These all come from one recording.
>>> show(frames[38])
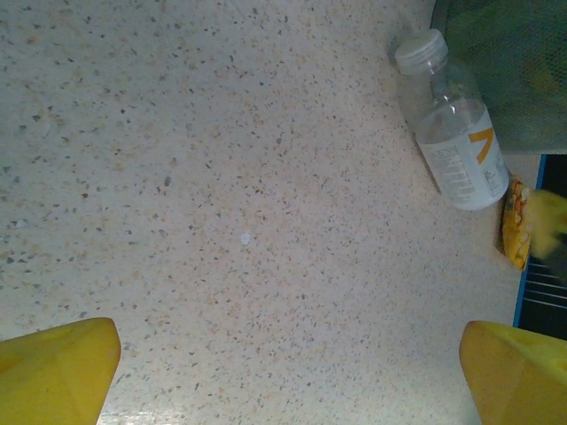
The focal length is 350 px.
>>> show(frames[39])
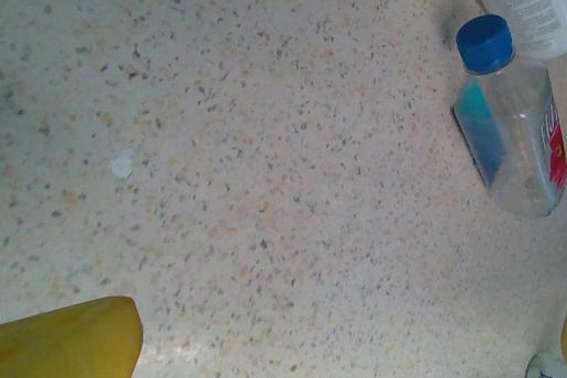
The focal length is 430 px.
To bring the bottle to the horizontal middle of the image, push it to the left.
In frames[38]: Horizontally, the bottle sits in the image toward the right.
